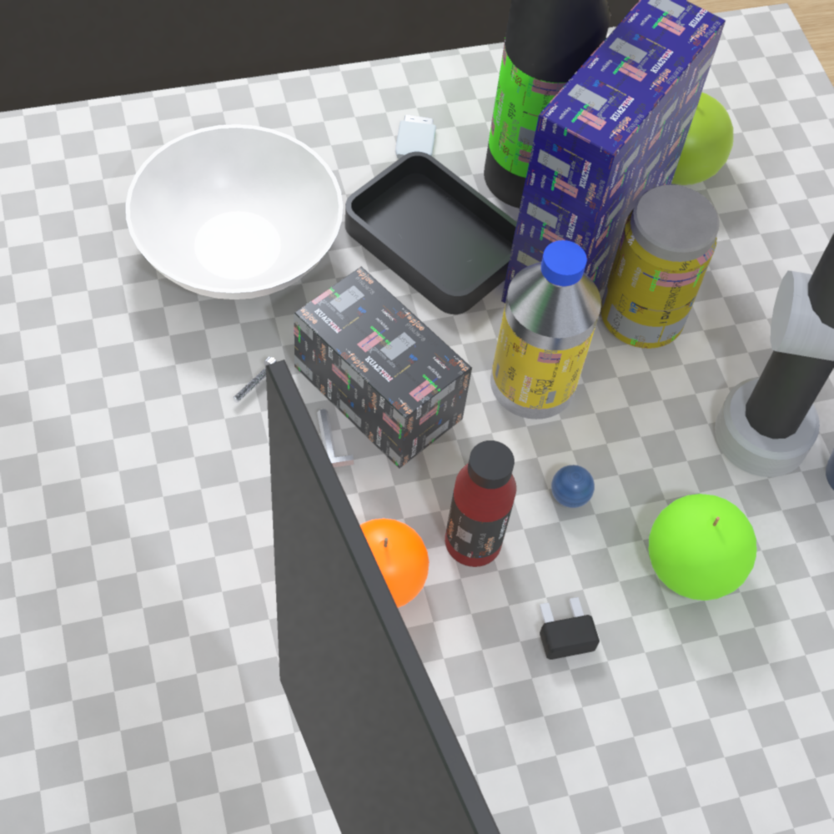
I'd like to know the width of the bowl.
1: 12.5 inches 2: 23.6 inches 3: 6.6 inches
3
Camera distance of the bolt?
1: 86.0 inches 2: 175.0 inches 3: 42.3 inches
3
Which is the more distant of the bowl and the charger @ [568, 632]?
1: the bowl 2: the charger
1
